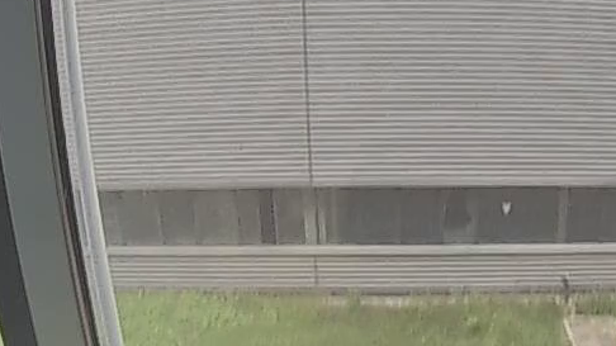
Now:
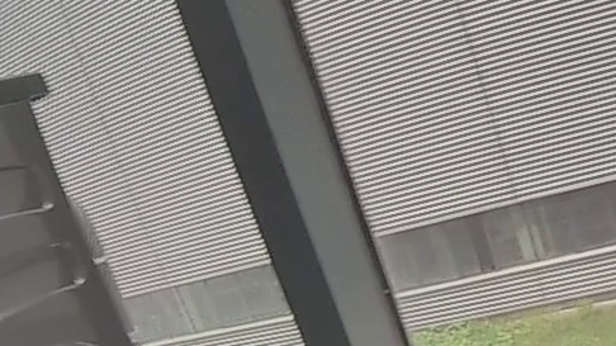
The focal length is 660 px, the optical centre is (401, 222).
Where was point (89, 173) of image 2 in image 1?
out of view
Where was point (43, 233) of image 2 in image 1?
out of view
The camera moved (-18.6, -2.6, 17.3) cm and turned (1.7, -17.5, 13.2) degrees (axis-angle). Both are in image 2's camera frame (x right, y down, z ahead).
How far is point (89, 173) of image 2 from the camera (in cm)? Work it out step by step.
In image 1: out of view, so can't triangulate
Estimated depth ~ 95.9 cm
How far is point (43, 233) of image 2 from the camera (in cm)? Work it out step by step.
In image 1: out of view, so can't triangulate
Estimated depth ~ 60.8 cm
